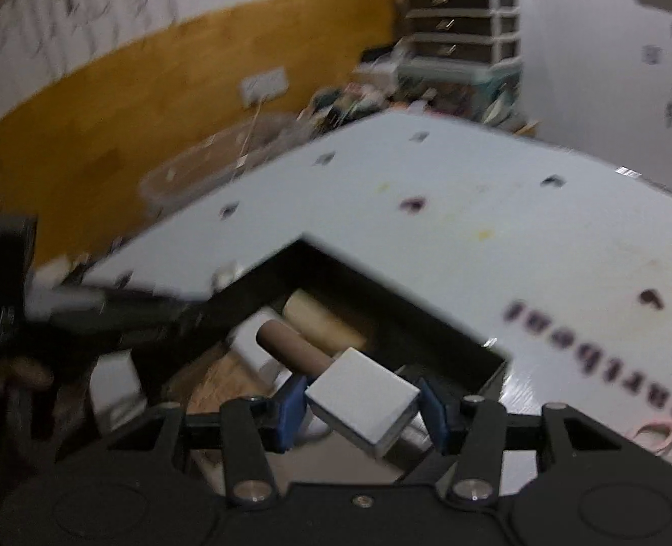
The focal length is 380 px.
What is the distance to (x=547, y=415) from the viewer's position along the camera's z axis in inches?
2.97

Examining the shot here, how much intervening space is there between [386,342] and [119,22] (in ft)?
3.778

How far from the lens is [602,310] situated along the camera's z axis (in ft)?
0.889

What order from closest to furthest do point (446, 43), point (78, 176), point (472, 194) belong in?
point (472, 194)
point (78, 176)
point (446, 43)

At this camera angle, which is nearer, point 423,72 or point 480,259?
point 480,259

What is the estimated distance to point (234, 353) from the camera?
0.294 m

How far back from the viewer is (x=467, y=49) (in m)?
0.998

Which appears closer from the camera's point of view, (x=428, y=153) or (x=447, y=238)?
(x=447, y=238)

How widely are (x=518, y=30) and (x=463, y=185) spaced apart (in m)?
1.000

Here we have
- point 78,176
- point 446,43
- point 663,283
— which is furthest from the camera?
point 446,43

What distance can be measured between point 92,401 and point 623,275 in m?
0.557

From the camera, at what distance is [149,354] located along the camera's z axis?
0.256 m

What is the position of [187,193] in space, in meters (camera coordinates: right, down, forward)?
(-0.276, -0.147, 0.648)

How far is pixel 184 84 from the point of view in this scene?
0.997 metres

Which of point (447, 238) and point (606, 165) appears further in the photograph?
point (606, 165)

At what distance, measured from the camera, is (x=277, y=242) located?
17.66 inches

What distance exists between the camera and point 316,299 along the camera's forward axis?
0.318 m

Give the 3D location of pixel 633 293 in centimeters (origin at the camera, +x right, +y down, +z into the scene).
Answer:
(27.9, 1.6, 27.3)

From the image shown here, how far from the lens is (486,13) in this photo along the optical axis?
868mm

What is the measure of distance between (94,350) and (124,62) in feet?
3.430

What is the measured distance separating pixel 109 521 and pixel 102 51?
120.1 cm

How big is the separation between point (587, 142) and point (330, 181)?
3.396ft

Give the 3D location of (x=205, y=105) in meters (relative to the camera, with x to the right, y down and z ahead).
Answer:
(-0.425, -0.537, 1.071)
